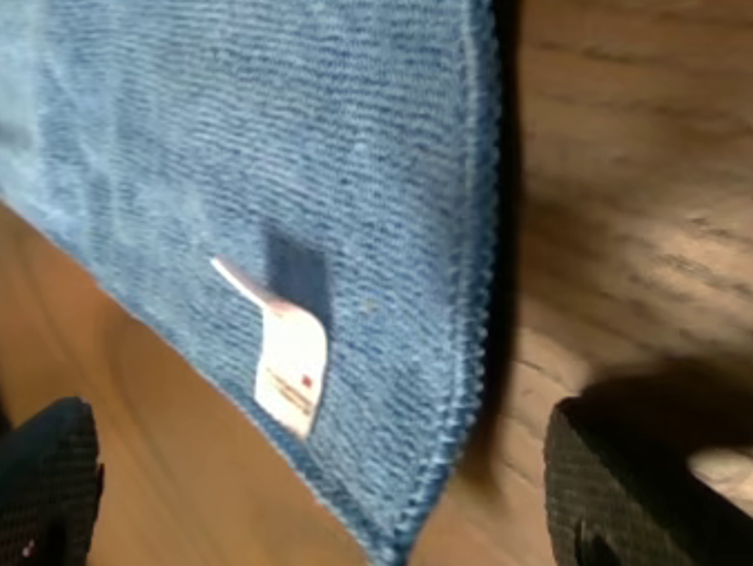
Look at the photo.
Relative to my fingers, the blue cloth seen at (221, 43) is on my left.
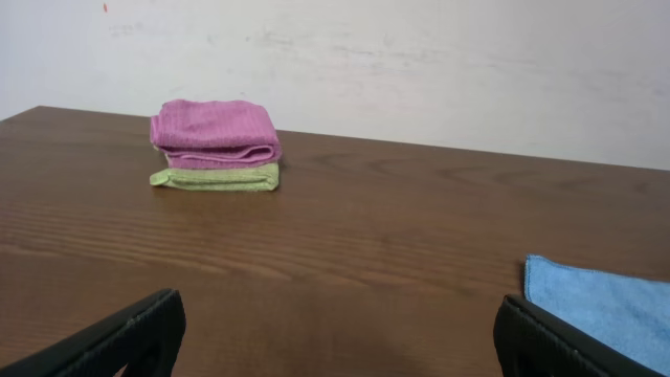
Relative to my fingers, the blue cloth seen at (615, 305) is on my right.
